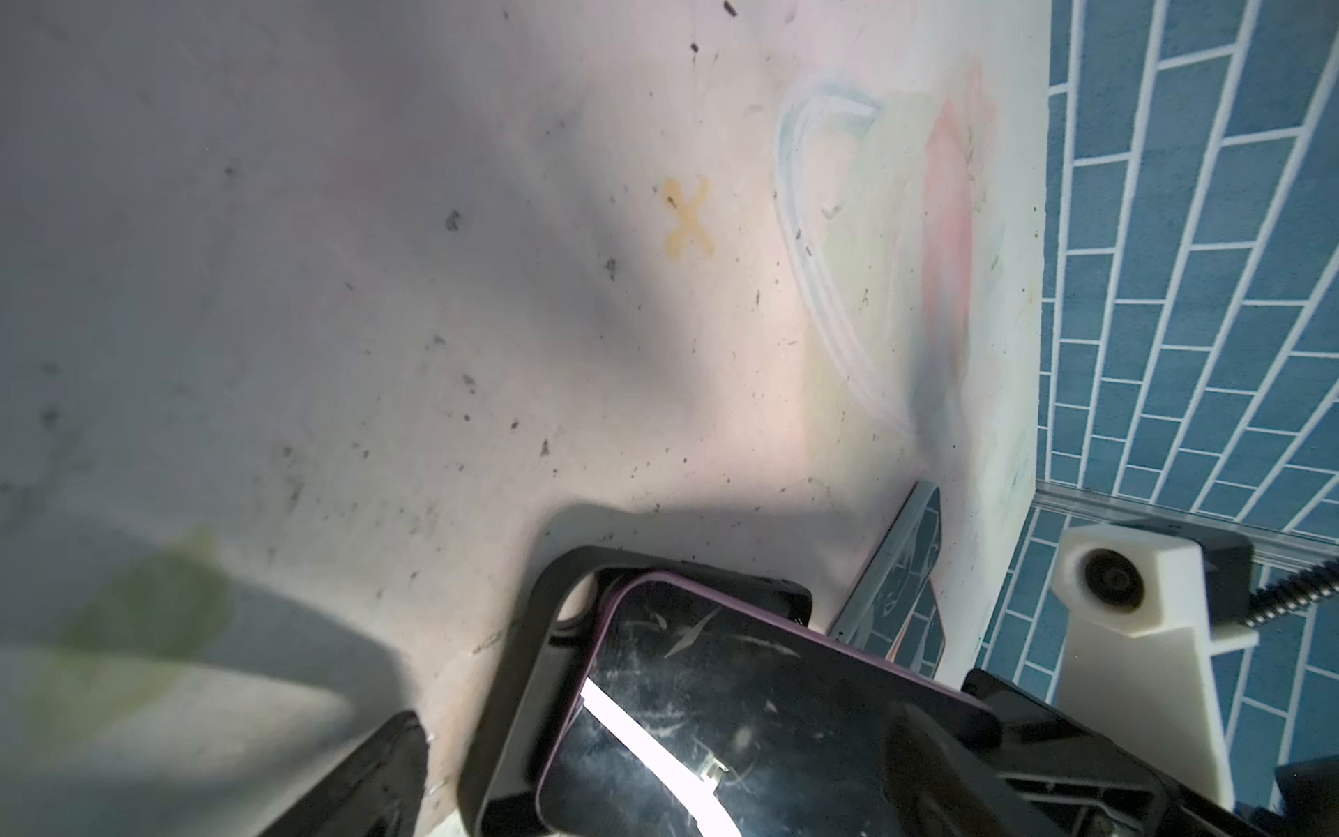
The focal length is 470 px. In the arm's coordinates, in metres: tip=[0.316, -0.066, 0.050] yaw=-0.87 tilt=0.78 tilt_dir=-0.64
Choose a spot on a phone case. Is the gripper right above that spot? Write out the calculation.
Phone case: pixel (522, 653)
Where the gripper would land: (556, 648)
Gap right in the picture ≈ -0.007 m
Gap up in the picture ≈ 0.001 m
Picture right, in the arm's axes = (cos(yaw), sin(yaw)) = (cos(-0.87), sin(-0.87)) = (0.645, -0.764)
Picture up, in the arm's axes = (-sin(yaw), cos(yaw)) = (0.764, 0.645)
Move = gap right × picture right + gap up × picture up = -0.007 × (0.645, -0.764) + 0.001 × (0.764, 0.645) = (-0.004, 0.006) m
Goal = tip + move = (0.316, -0.066) + (-0.004, 0.006) = (0.312, -0.060) m
Length of the move = √((-0.004)² + 0.006²) = 0.007 m
Lined up (within 0.02 m)? 0.007 < 0.02, so yes
